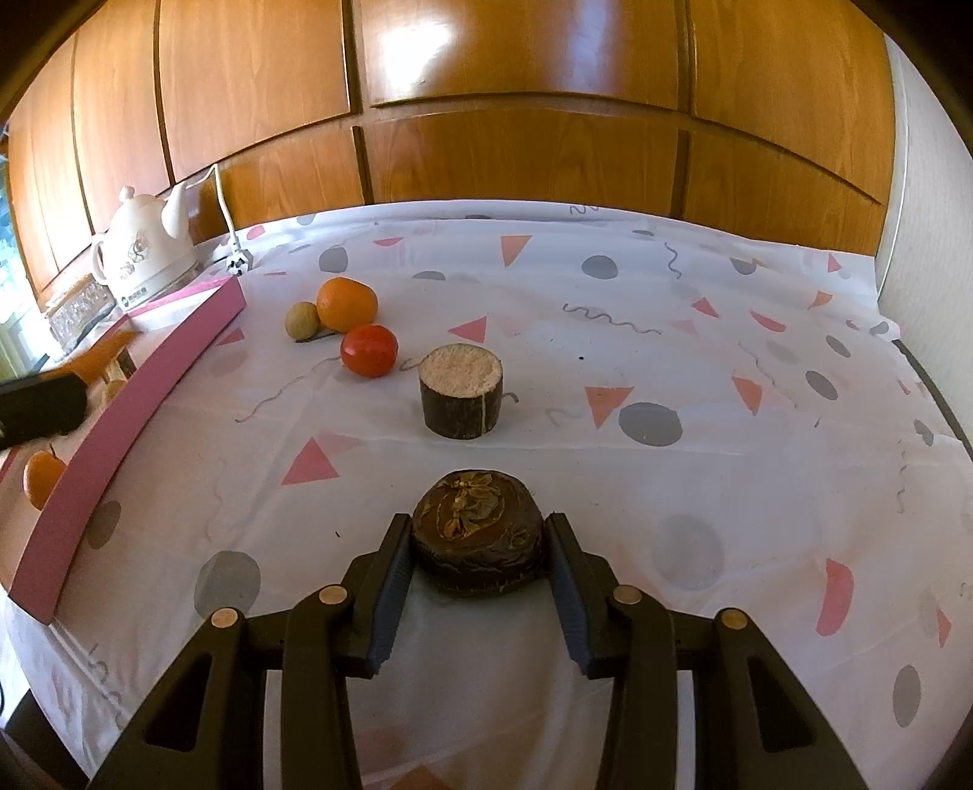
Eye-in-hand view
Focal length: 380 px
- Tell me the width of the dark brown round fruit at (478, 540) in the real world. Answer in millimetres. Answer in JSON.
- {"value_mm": 38}
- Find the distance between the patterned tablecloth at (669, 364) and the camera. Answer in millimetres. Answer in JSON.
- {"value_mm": 188}
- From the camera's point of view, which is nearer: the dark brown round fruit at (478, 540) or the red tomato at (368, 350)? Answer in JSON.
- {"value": "dark brown round fruit"}
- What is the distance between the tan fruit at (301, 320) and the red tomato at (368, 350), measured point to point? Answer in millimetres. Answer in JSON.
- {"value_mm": 73}
